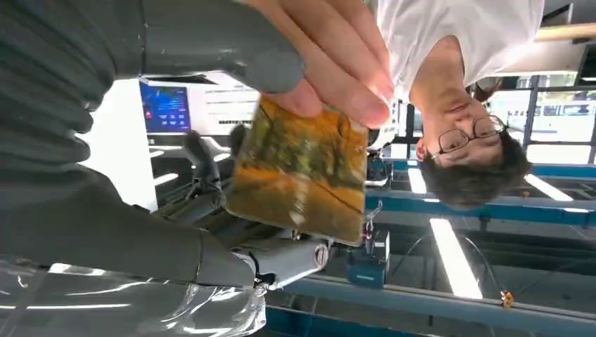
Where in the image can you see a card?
[299, 173]

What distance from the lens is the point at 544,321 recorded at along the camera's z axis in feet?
6.434
